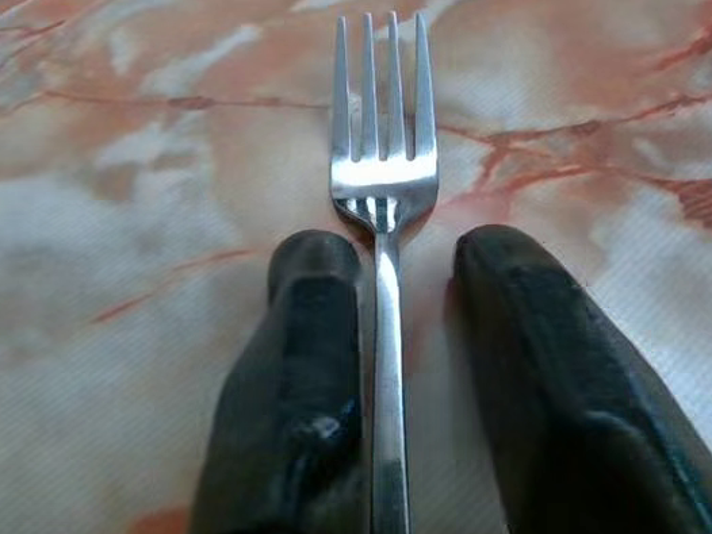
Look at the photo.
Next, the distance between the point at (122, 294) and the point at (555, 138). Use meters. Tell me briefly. Best guess: 0.102 m.
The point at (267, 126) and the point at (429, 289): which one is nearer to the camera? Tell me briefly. Closer: the point at (429, 289)
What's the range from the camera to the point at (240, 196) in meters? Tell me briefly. About 0.125 m from the camera.
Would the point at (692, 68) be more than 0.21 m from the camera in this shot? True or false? false
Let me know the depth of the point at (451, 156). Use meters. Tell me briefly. That's 0.126 m.
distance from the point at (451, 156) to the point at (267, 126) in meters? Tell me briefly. I get 0.047 m.
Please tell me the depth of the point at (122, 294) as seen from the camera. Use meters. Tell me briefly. Around 0.114 m.
